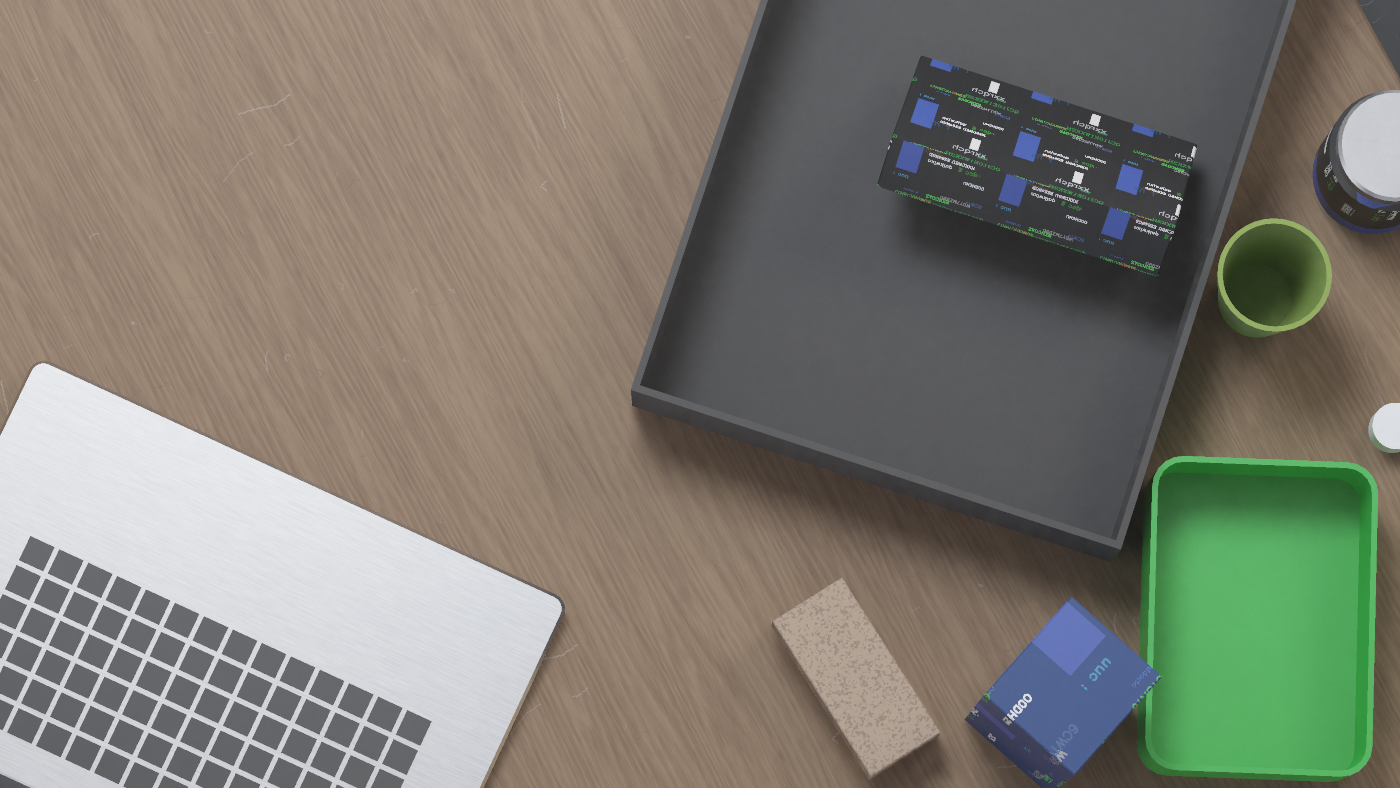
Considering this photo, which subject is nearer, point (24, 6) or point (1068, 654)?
point (1068, 654)

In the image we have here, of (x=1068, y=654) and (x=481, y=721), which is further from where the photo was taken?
(x=481, y=721)

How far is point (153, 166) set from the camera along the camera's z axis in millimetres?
3096

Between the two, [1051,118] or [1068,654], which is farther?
[1051,118]

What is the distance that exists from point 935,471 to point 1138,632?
0.154m

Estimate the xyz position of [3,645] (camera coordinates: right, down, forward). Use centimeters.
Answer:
(-41.2, 14.9, 304.6)

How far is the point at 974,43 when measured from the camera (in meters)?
3.103

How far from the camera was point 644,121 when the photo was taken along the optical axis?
309.9 cm

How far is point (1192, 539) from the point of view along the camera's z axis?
120.64 inches

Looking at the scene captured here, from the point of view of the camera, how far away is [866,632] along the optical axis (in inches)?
119.04

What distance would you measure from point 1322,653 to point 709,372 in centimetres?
40.1

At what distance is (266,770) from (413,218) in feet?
1.124

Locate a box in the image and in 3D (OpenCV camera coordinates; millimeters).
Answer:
(1038, 166), at (198, -133, 3014)

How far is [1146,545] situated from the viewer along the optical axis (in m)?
3.037

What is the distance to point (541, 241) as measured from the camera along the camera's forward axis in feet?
10.138

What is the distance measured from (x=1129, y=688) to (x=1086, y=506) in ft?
0.787

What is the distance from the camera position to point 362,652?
3.046 m

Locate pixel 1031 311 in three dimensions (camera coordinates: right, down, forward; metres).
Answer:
(0.198, -0.049, 3.082)
